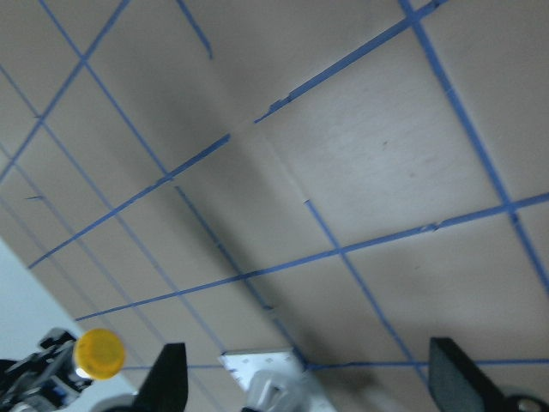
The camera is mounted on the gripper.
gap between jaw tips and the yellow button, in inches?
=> approx. 11.5 inches
